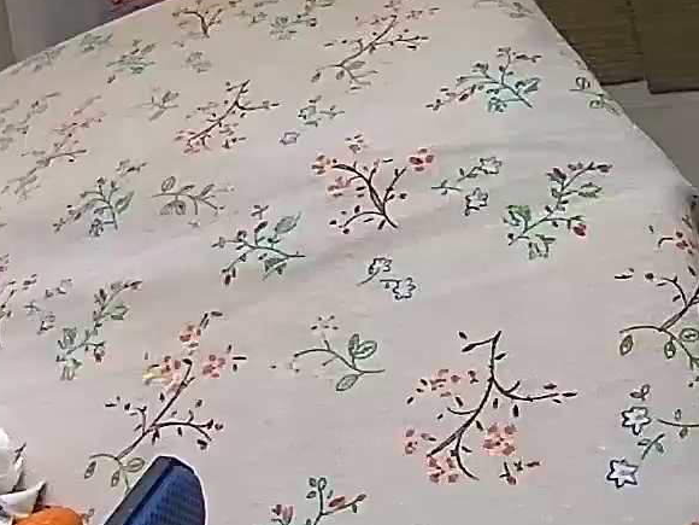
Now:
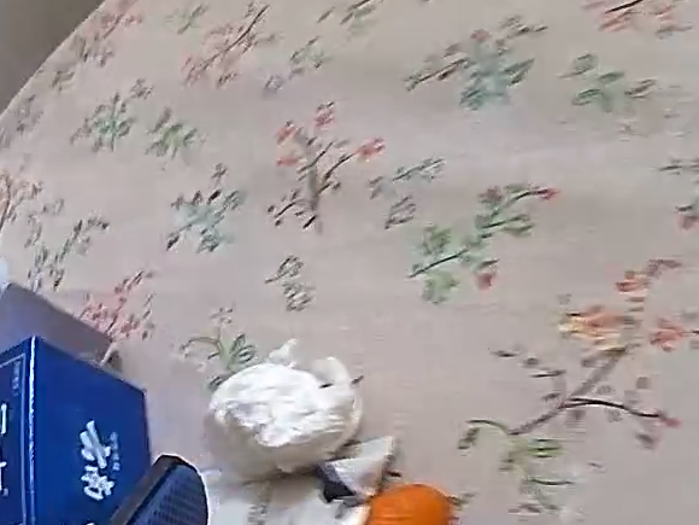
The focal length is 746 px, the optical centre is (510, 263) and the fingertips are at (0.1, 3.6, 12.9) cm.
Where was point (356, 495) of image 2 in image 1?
[10, 517]
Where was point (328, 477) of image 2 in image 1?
out of view
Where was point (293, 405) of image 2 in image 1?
out of view
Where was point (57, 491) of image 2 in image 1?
out of view
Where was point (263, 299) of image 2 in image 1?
out of view
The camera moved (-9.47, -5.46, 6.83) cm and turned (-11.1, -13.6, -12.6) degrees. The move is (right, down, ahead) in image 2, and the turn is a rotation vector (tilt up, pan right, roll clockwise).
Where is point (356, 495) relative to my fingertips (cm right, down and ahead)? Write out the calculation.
In image 1: (10, 517)
Lens distortion: too large to triangulate
Depth ≈ 18.9 cm
Right of the camera ≈ -4.1 cm
Down from the camera ≈ 6.2 cm
From the fingertips = (right, down, depth) - fingertips = (-4.1, 6.2, 18.9) - (0.1, 3.6, 12.9) = (-4.2, 2.6, 6.0) cm
If I closed now, would that point be between the fingertips? no
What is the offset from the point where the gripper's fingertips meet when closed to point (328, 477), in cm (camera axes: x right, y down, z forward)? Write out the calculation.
In image 1: out of view, so can't triangulate
Depth ≈ 19.5 cm
Right of the camera ≈ -5.0 cm
Down from the camera ≈ 5.9 cm
From the fingertips = (right, down, depth) - fingertips = (-5.0, 5.9, 19.5) - (0.1, 3.6, 12.9) = (-5.1, 2.3, 6.6) cm
If I closed now, would that point be between the fingertips? no
